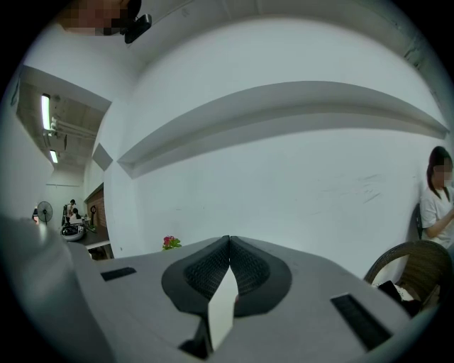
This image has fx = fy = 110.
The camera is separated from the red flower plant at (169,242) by 47.7 centimetres.
